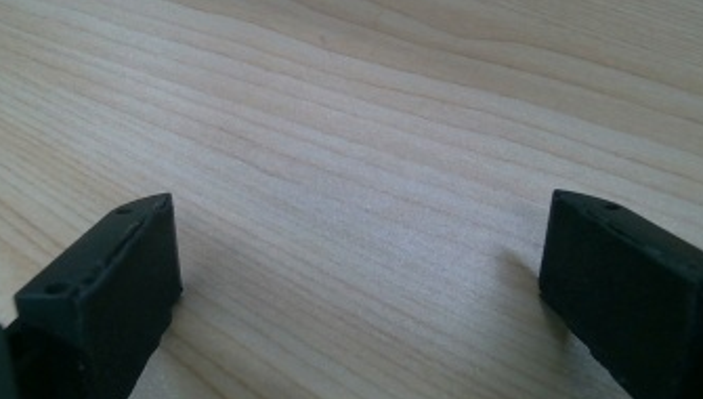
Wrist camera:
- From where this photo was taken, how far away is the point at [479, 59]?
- ~5.4 inches
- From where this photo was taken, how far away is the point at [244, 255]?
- ~4.1 inches
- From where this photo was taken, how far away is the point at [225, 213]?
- ~4.3 inches
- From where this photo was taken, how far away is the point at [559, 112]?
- ~5.1 inches
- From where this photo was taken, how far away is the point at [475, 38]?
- ~5.5 inches
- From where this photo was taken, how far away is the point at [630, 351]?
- ~2.8 inches
